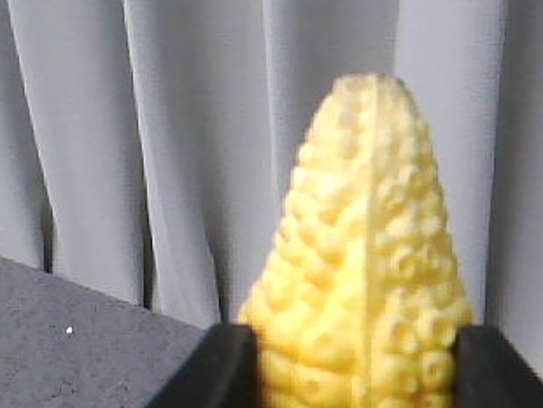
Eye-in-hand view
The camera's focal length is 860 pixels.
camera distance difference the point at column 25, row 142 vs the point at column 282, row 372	30 in
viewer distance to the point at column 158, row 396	4 in
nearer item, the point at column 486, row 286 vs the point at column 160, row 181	the point at column 486, row 286
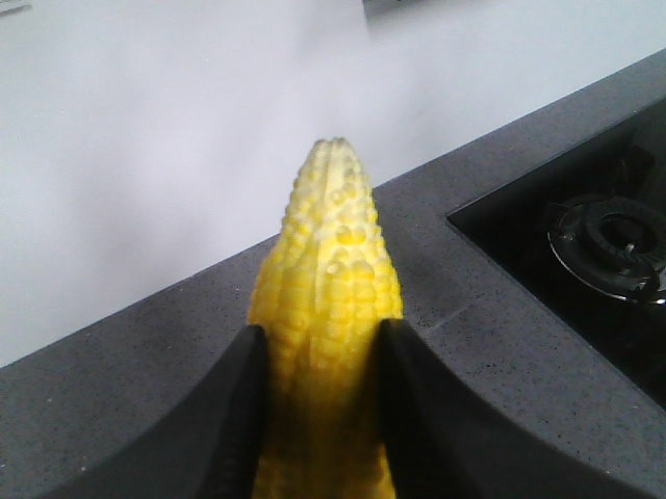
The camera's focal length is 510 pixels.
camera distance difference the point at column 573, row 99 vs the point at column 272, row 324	31 in
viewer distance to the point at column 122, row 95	17 in
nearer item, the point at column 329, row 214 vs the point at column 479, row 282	the point at column 329, row 214
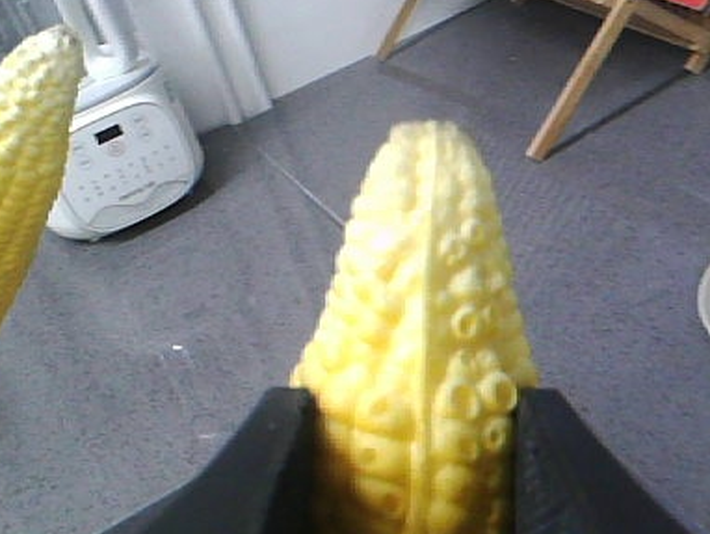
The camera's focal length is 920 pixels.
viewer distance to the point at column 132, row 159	41 in
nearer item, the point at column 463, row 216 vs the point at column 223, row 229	the point at column 463, row 216
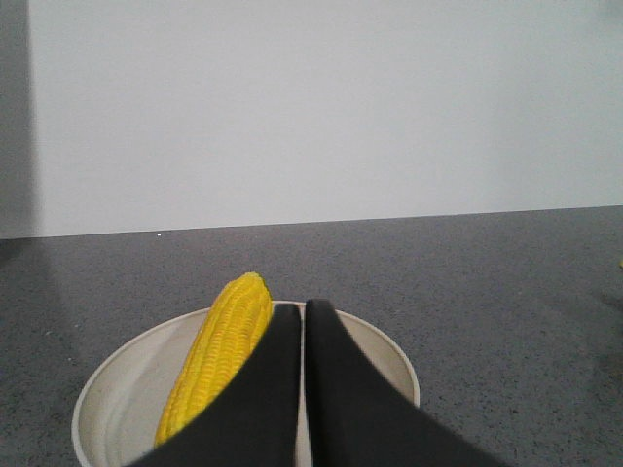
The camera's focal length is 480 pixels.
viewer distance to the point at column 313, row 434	4 in
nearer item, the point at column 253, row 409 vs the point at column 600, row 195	the point at column 253, row 409
